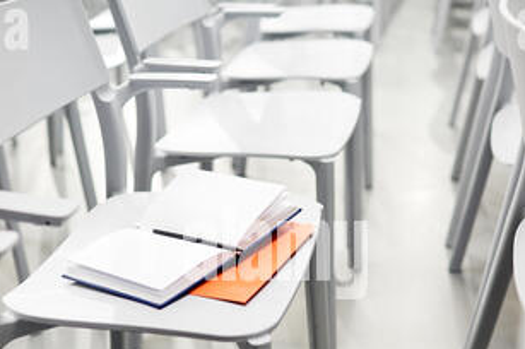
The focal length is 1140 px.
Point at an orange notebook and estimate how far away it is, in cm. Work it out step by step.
Position in the image: (257, 267)
Opposite edges: (212, 298), (313, 226)
Apparent size = √((313 - 212)² + (298 - 226)²) = 124 px
Actual size ≈ 17.8 cm
Distance = focal length × actual size / apparent size = 1140 × 17.8 / 124 = 163.6 cm
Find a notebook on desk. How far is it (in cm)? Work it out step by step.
Position in the image: (183, 238)
Opposite edges: (79, 283), (286, 194)
Apparent size = √((286 - 79)² + (283 - 194)²) = 225 px
Actual size ≈ 33.2 cm
Distance = focal length × actual size / apparent size = 1140 × 33.2 / 225 = 168.2 cm
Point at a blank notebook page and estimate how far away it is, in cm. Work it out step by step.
Position in the image: (144, 257)
Opposite edges: (70, 257), (216, 255)
Apparent size = √((216 - 70)² + (257 - 255)²) = 146 px
Actual size ≈ 20.8 cm
Distance = focal length × actual size / apparent size = 1140 × 20.8 / 146 = 162.4 cm
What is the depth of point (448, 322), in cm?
238.8
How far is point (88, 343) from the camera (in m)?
2.336
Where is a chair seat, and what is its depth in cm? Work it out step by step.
Position in the image: (147, 319)
Opposite edges: (11, 291), (298, 288)
Apparent size = √((298 - 11)² + (291 - 288)²) = 287 px
Actual size ≈ 39.0 cm
Distance = focal length × actual size / apparent size = 1140 × 39.0 / 287 = 154.9 cm
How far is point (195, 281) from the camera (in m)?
1.593
